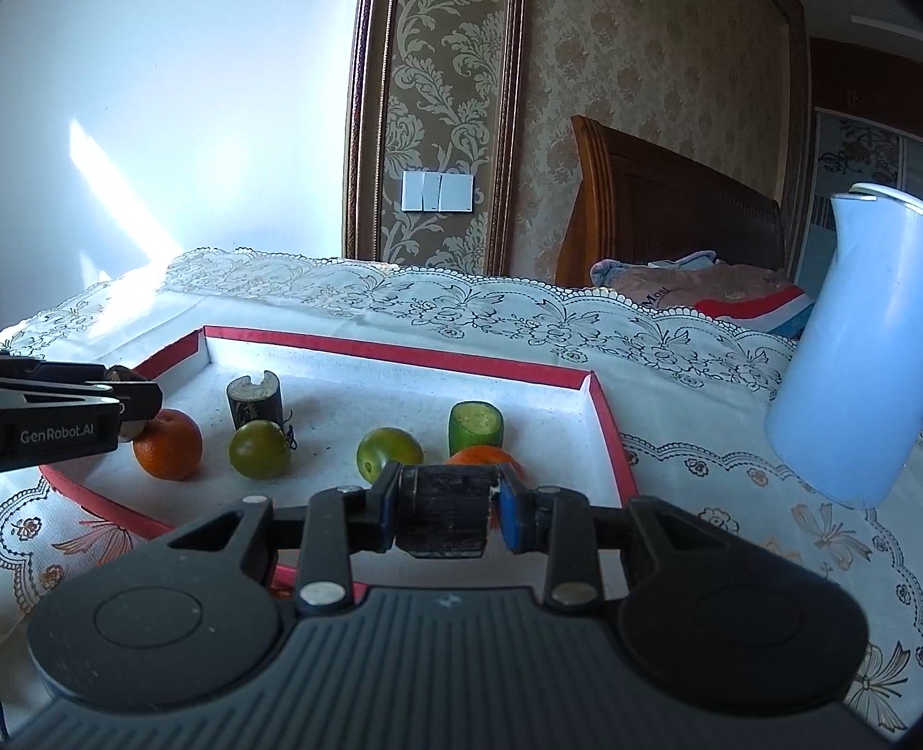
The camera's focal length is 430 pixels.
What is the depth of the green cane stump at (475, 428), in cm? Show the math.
Physical span: about 3.1 cm
Endpoints: (448, 428), (503, 428)
Span in pixels = 503 - 448 = 55 px
Distance = focal length * physical span / span in pixels = 430 * 3.1 / 55 = 24.2 cm
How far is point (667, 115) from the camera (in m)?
1.196
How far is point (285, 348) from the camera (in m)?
0.313
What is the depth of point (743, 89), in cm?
135.1
